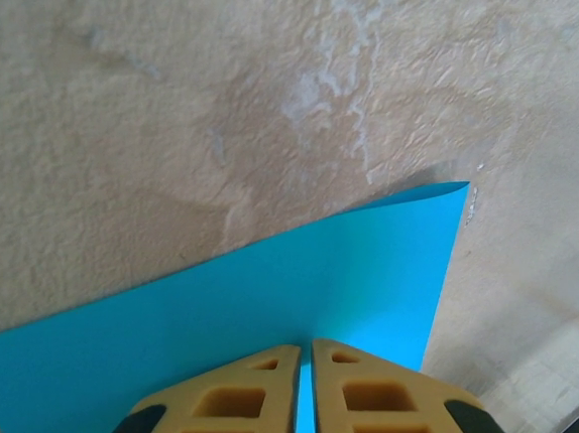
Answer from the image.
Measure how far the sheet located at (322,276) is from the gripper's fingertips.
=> 2.4 centimeters
